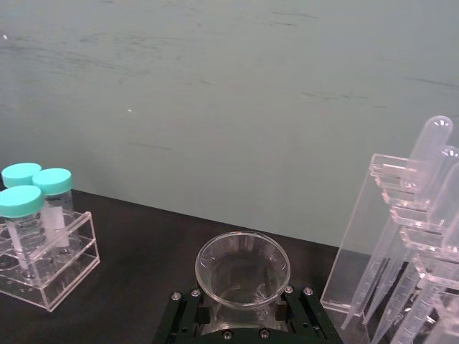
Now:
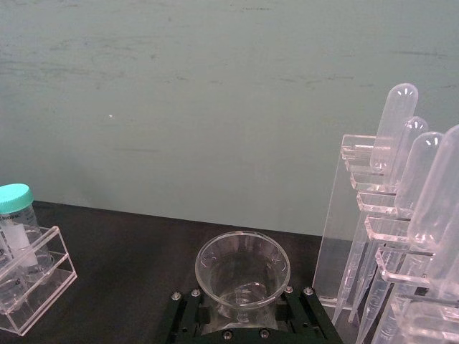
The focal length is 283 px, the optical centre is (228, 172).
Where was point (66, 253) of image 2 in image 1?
[93, 238]
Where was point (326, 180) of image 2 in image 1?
[333, 193]
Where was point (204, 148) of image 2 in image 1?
[217, 151]
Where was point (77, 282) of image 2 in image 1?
[100, 268]
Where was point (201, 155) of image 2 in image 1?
[213, 157]
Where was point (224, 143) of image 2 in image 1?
[238, 148]
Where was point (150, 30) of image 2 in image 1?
[180, 33]
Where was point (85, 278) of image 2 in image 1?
[106, 264]
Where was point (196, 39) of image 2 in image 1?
[224, 46]
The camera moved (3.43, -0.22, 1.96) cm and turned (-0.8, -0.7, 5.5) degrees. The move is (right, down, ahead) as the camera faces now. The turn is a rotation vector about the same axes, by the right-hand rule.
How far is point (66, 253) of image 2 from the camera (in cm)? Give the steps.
Match in image 1: (93, 238)
Lens distortion: small
Corrected for the turn = (93, 238) rotated by (0.8, 0.7, -5.5) degrees = (104, 246)
Parallax in x = 104 - 66 = 38 px
Pixels from centre = 104 - 228 = -124 px
Depth = (focal length × move right - pixels from centre × move ahead) / parallax = (283 × 3.43 - (-124) × 1.96) / 38 = (970.69 - (-243.04)) / 38 = 1213.73 / 38 = 31.9 cm
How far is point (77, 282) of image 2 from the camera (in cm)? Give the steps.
Match in image 1: (100, 268)
Lens distortion: small
Corrected for the turn = (100, 268) rotated by (0.8, 0.7, -5.5) degrees = (114, 275)
Parallax in x = 114 - 77 = 37 px
Pixels from centre = 114 - 228 = -114 px
Depth = (focal length × move right - pixels from centre × move ahead) / parallax = (283 × 3.43 - (-114) × 1.96) / 37 = (970.69 - (-223.44)) / 37 = 1194.13 / 37 = 32.3 cm
